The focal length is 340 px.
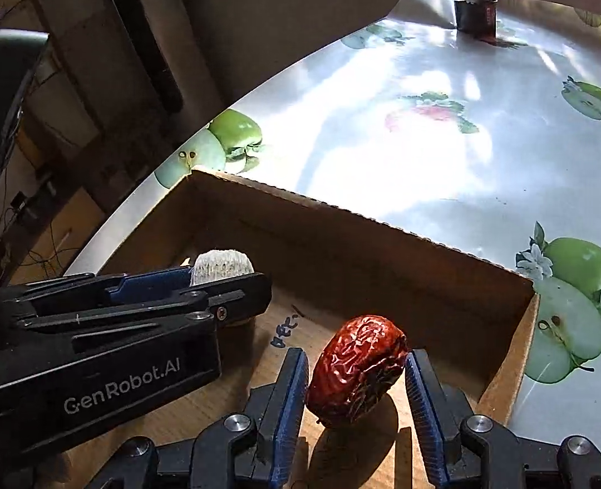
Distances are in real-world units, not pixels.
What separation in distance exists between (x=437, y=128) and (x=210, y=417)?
9.59 inches

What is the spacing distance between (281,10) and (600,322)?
1.58 metres

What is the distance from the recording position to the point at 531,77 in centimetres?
26.4

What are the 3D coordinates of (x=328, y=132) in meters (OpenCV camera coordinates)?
(0.021, -0.090, 0.264)

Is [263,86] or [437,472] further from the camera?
[263,86]

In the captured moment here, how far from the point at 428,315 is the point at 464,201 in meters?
0.08

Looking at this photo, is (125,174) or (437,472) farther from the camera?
(125,174)

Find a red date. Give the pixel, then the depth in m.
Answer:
(359, 366), 0.104 m

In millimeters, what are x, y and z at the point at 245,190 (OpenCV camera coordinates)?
(-30, -29, 185)

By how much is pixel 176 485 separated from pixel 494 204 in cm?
20.5

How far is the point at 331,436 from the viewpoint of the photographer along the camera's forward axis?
12.6 centimetres

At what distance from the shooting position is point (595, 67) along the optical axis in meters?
0.27

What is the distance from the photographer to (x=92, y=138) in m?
1.53

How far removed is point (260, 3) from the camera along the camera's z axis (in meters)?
1.27

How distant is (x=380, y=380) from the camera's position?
4.32 inches

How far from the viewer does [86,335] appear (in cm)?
7.1

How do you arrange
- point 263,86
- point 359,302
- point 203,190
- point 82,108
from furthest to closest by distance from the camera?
1. point 82,108
2. point 263,86
3. point 203,190
4. point 359,302

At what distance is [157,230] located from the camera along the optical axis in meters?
0.20
